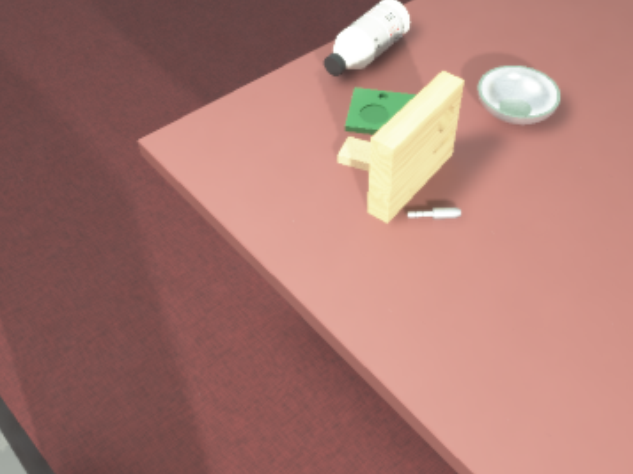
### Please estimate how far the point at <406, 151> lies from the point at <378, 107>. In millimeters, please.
Roughly 197 mm.

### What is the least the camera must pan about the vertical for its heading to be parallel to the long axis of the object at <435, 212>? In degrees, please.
Roughly 89 degrees.

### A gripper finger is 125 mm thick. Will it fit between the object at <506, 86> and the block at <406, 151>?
No.

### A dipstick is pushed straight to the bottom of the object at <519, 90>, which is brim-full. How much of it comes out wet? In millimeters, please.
Roughly 30 mm.

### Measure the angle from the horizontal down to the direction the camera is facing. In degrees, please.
Roughly 50 degrees.

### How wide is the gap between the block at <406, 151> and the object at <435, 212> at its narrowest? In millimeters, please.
Roughly 13 mm.

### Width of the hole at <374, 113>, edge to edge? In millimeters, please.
Roughly 40 mm.

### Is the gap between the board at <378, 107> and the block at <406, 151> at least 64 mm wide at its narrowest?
No.

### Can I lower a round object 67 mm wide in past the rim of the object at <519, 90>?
Yes.

